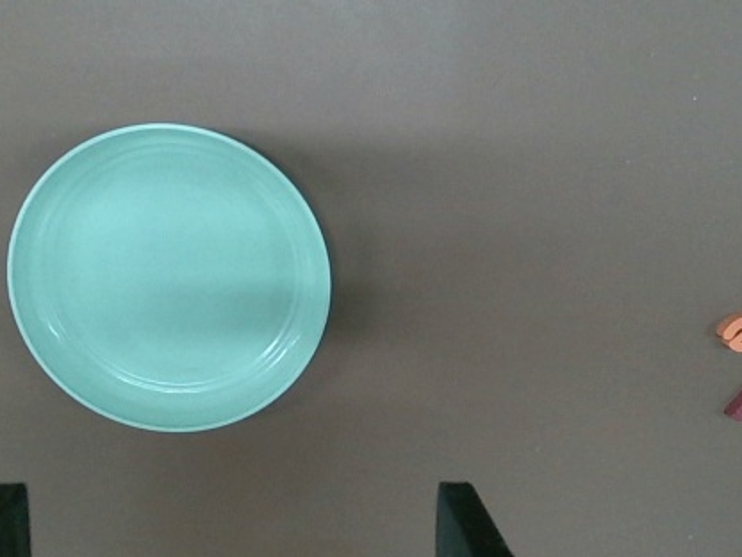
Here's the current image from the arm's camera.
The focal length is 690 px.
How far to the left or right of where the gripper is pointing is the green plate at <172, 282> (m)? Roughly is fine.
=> 0.06 m left.
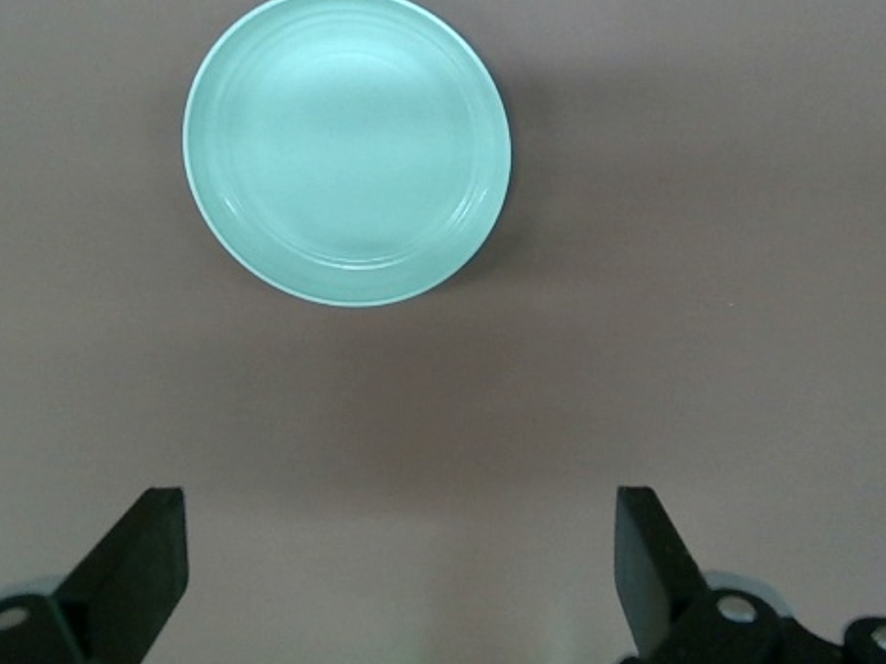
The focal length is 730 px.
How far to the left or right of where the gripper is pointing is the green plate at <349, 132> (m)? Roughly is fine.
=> 0.05 m left.
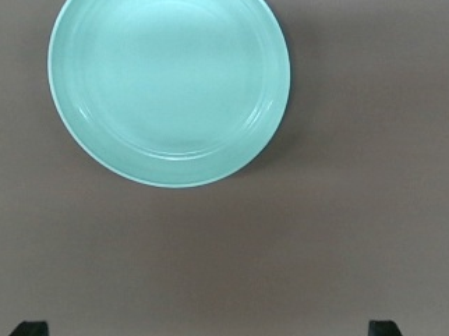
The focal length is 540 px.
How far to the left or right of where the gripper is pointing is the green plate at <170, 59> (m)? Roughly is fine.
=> 0.05 m left.
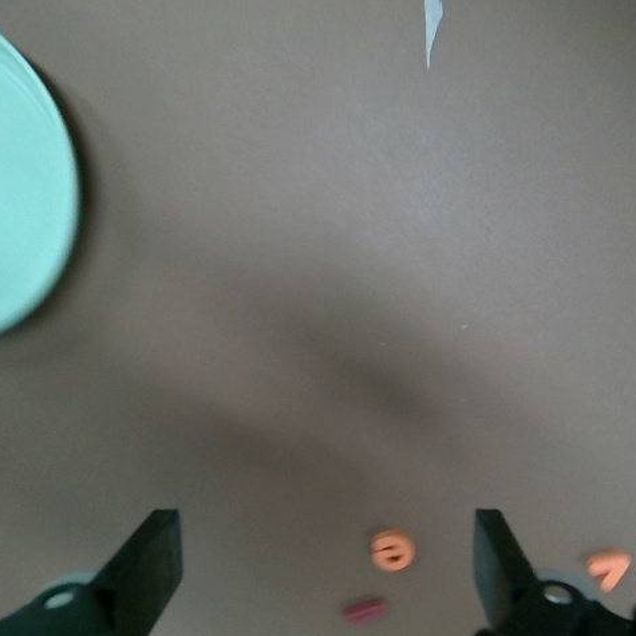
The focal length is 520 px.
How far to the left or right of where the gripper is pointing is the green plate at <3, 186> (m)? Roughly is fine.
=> 0.21 m left.
